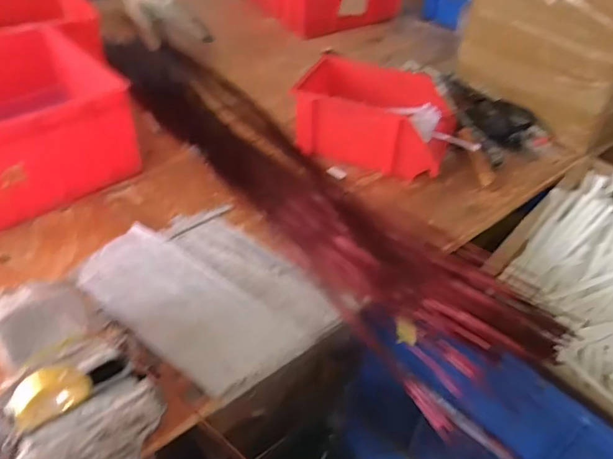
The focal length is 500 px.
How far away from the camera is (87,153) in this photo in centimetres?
69.2

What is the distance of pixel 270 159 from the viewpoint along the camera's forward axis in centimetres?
81.3

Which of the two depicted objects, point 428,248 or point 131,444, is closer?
point 131,444

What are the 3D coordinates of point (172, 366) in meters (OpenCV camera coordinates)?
(-0.143, 0.146, 0.534)

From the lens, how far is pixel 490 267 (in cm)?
69.9

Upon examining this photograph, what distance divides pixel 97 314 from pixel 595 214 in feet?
2.349

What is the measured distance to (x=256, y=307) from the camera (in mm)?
600

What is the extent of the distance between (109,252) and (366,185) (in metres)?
0.382

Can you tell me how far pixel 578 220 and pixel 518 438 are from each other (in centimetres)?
33.6

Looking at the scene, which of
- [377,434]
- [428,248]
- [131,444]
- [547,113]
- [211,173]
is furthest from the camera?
[377,434]

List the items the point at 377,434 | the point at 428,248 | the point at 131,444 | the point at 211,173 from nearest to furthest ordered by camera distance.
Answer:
the point at 131,444
the point at 428,248
the point at 211,173
the point at 377,434

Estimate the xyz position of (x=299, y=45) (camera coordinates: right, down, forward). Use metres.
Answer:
(-0.017, -0.426, 1.161)

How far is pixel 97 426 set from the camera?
36.2 centimetres

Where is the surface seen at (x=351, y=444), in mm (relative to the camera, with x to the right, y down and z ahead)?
(109, 525, 1226)

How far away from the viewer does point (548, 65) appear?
2.744 feet

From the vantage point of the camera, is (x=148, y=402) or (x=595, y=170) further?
(x=595, y=170)

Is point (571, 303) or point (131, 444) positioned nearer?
point (131, 444)

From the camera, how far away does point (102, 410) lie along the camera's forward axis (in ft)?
1.206

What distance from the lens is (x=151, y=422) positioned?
38.6 cm

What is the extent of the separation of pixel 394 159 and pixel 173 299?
0.385m

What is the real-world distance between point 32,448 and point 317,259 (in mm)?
389

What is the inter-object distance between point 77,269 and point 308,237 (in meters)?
0.299

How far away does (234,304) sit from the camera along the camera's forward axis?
1.965ft
